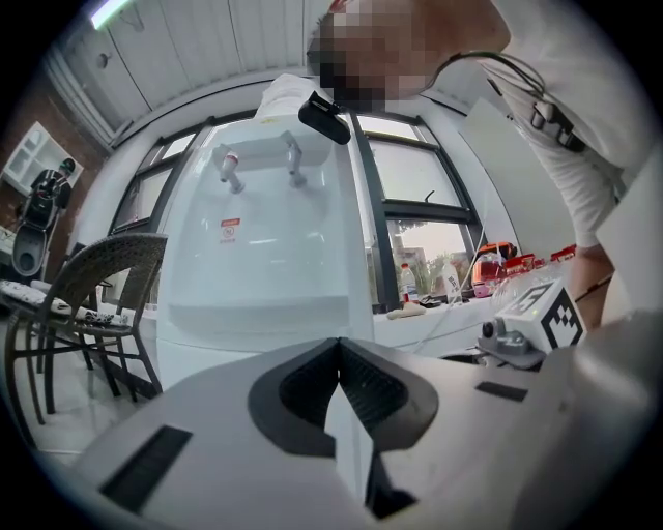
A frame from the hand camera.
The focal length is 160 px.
<question>What's the depth to the dispenser at (259,260)? Give it in millimetres.</question>
<answer>approx. 203 mm</answer>
<question>How long would a straight line from the dispenser at (259,260) to the spot at (437,227) be? Give it in millimetres.</question>
<answer>approx. 1279 mm</answer>
<question>What distance separates the spot at (314,237) from the camera? Give it in millimetres.</question>
<answer>approx. 218 mm</answer>
<question>Checking: how far is the spot at (453,215) from the spot at (315,176)? Give it in millimetres.</question>
<answer>approx. 1264 mm</answer>
<question>Say the depth of the spot at (453,215). Give it in millimetres.</question>
<answer>approx. 1035 mm</answer>
<question>I need the actual distance from the spot at (476,227) to the spot at (314,237), not the on-screen one. Give it in millimetres.</question>
<answer>approx. 1461 mm</answer>
<question>How far away from the viewer does the spot at (437,227) sit? Give it in millimetres.</question>
<answer>approx. 1070 mm</answer>
<question>How far from the spot at (387,134) is the spot at (466,229)? Give it in millimetres.</question>
<answer>approx. 1131 mm</answer>
